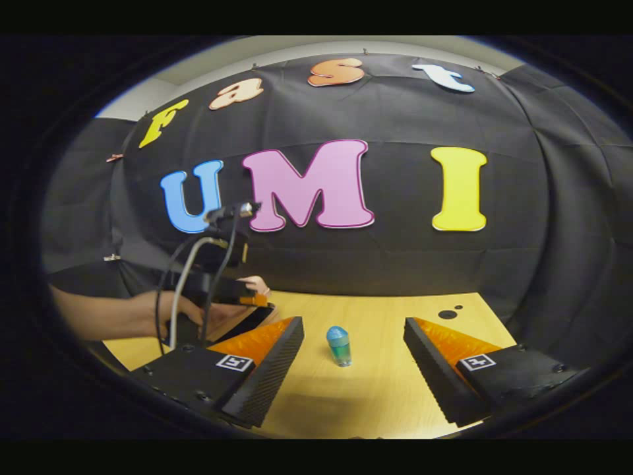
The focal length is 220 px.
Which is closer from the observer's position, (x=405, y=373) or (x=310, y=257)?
(x=405, y=373)

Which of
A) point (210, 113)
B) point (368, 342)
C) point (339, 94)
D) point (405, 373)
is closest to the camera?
point (405, 373)

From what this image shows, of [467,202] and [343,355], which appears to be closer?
[343,355]

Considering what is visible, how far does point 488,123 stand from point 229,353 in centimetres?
80.2

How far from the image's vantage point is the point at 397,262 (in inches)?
22.48

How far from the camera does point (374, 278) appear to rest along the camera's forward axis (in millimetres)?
609

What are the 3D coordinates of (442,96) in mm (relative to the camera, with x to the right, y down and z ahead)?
(361, -507, 414)

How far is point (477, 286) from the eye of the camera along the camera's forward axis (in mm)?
516

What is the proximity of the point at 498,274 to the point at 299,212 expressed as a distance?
68.3 cm

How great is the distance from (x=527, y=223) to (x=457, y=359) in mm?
705

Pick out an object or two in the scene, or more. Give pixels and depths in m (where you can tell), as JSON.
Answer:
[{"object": "suitcase", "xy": [241, 322]}, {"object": "bottle", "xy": [339, 344], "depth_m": 0.320}]

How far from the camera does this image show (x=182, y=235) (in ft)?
2.340

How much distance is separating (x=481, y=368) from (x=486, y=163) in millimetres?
643

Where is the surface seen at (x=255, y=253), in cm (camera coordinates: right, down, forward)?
(-20.6, 6.0, 68.1)

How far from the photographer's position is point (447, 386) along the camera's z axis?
5.3 cm

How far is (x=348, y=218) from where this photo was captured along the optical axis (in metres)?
0.566

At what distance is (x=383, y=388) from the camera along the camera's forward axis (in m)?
0.268

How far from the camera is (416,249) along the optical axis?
542 mm
